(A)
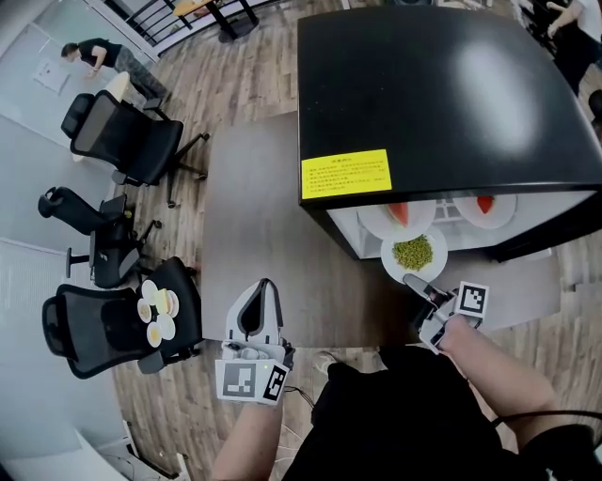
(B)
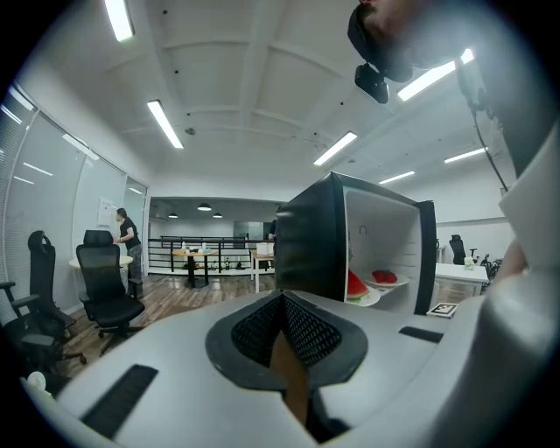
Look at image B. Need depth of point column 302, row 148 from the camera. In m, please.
3.57
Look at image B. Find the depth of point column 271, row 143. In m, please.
3.43
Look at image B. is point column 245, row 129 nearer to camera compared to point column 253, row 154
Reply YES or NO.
YES
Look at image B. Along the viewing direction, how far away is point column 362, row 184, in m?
0.23
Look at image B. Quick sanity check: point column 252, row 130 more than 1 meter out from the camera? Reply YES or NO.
YES
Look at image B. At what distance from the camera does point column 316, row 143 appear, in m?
2.51
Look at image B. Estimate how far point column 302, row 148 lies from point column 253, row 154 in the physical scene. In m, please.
1.46
